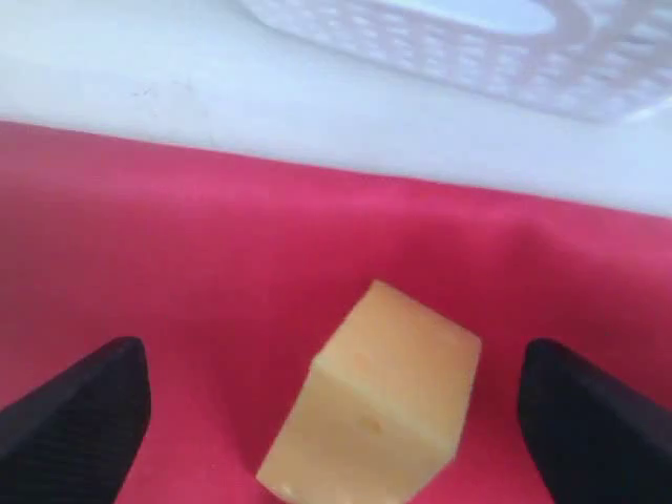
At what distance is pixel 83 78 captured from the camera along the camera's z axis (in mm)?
171

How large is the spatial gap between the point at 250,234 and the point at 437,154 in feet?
0.188

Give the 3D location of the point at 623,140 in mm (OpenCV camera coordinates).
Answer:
(75, -24, 135)

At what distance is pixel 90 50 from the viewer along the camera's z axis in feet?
0.562

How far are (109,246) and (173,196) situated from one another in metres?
0.025

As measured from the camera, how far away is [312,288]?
0.144 metres

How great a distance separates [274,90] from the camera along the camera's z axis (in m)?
0.156

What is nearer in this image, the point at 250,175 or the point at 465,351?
the point at 465,351

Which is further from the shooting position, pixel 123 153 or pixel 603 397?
pixel 123 153

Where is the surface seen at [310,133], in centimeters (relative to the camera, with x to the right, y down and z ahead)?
(-0.7, -2.9, 15.3)

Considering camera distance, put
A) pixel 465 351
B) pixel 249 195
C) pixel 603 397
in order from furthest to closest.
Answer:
pixel 249 195 → pixel 465 351 → pixel 603 397

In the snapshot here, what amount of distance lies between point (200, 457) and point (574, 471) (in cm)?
10.0

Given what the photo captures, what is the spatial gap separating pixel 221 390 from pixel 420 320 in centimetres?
6.3

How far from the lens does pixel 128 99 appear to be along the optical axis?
0.167 m

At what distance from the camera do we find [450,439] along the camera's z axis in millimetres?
95

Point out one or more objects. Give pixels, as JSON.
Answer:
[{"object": "cheese", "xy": [378, 399]}]

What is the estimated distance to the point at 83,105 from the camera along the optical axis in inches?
6.70

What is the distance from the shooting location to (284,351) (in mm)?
146
